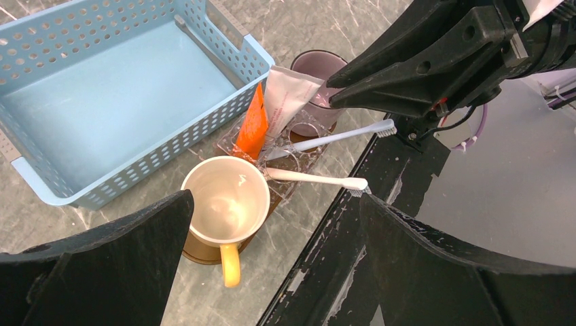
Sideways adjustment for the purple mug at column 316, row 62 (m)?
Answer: right by 0.042
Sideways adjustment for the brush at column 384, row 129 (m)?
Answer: right by 0.099
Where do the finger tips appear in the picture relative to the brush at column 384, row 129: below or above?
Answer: Below.
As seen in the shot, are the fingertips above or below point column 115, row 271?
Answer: Above.
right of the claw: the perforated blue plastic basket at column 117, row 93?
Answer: No.
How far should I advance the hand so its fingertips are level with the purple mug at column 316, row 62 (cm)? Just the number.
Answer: 26.6
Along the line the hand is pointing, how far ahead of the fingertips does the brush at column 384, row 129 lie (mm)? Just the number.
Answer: 125
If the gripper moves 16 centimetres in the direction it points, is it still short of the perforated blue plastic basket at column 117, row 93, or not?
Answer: Yes.
